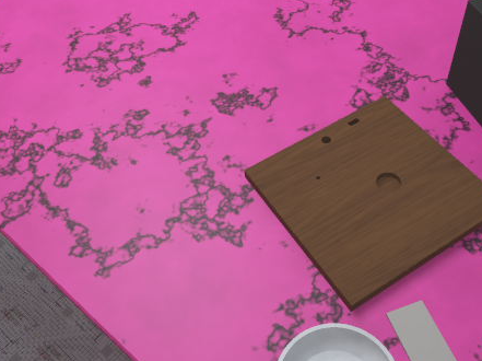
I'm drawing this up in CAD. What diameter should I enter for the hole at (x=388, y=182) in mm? 22 millimetres.
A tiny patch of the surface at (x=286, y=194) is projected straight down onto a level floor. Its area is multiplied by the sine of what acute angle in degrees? 90°.
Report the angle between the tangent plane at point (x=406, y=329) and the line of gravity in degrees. 90°.
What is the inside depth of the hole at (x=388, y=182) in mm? 6 millimetres.
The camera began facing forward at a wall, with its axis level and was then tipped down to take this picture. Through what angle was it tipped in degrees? 52°.
